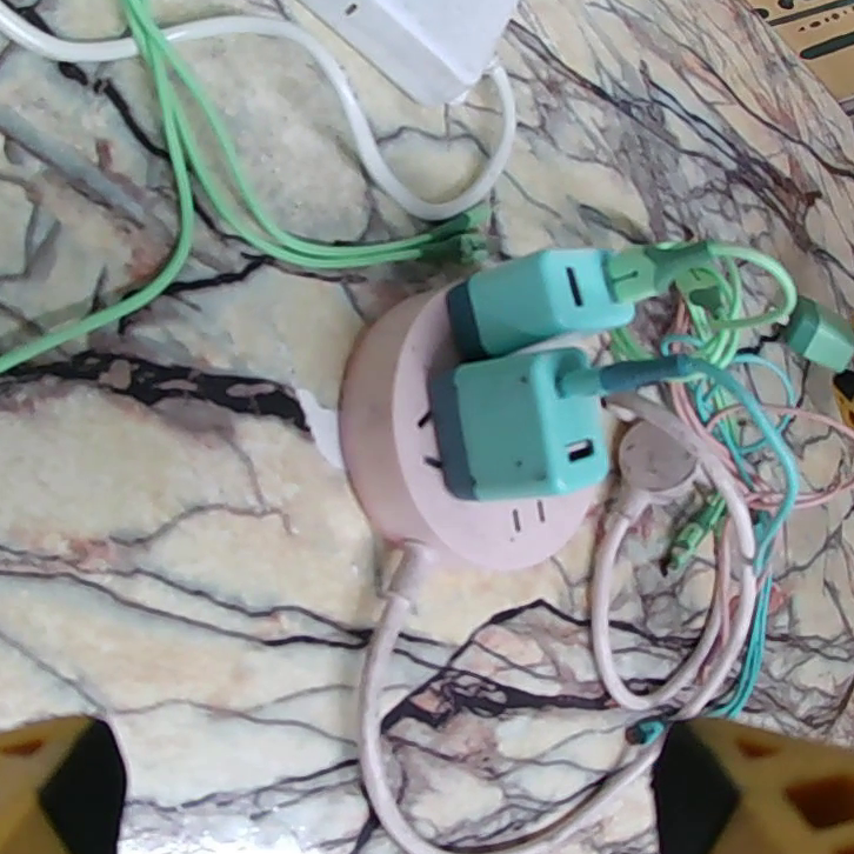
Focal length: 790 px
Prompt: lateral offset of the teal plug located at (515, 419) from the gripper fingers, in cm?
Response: 4.4 to the right

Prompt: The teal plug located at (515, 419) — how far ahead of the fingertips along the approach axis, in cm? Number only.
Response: 12.4

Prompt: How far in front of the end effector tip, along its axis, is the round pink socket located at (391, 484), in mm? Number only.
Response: 137

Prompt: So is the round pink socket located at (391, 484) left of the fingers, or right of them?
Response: right

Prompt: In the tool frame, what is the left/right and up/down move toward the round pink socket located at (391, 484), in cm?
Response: 1.0 to the right / 5.6 down

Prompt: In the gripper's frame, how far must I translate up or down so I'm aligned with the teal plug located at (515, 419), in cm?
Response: 2.6 down

